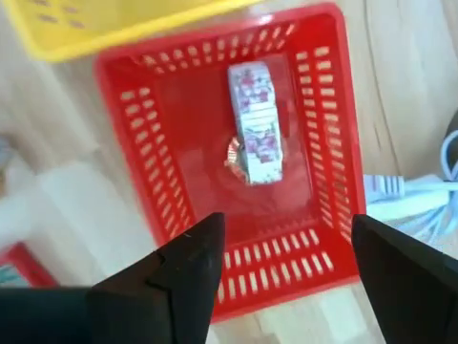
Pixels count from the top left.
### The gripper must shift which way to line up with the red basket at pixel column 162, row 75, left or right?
left

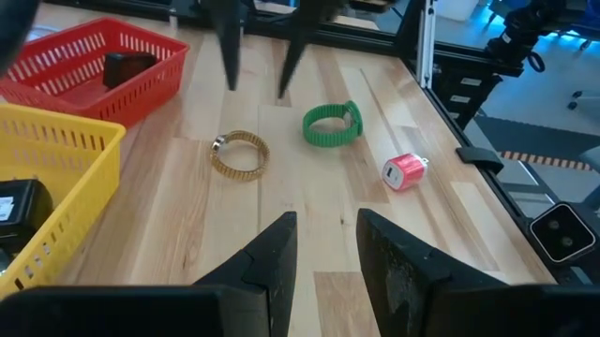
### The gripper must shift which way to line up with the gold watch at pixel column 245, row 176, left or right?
left

